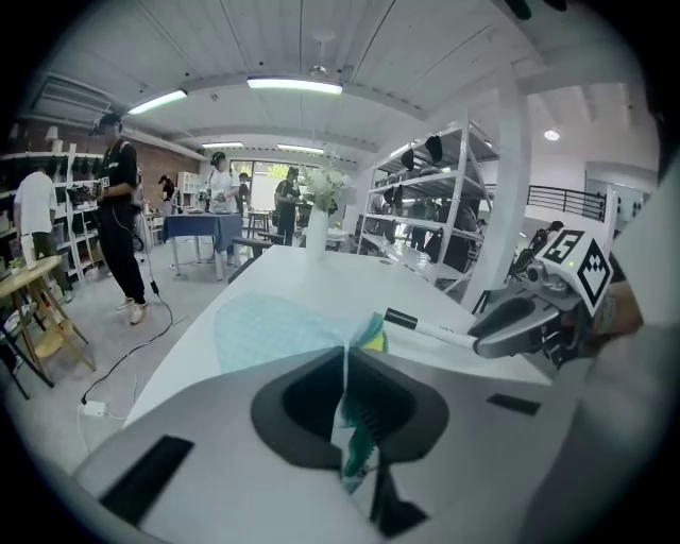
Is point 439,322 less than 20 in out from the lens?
Yes
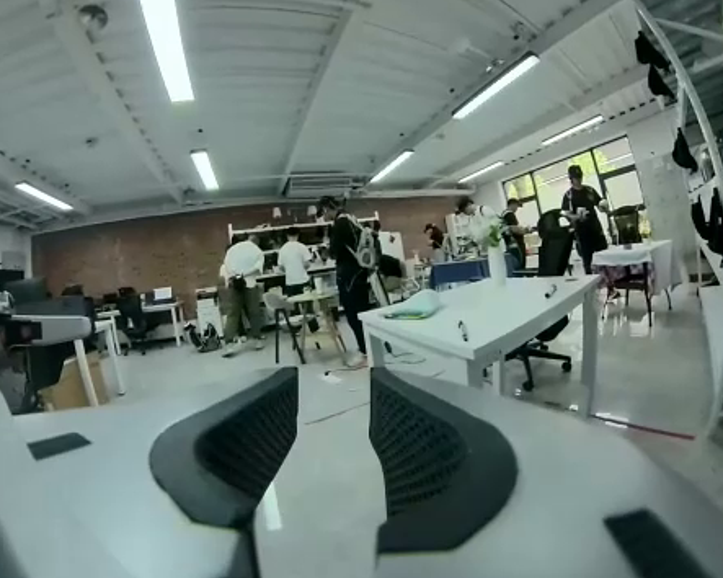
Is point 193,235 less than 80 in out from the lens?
No
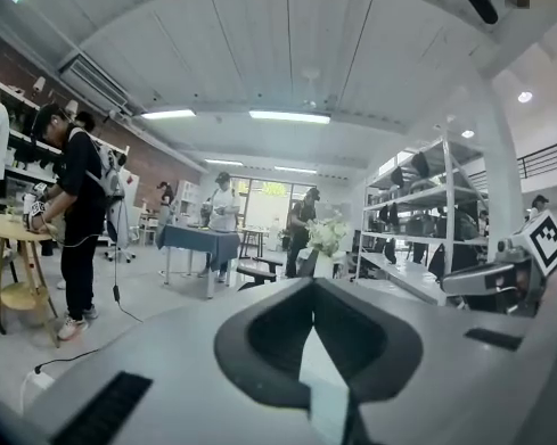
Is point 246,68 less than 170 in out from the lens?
Yes
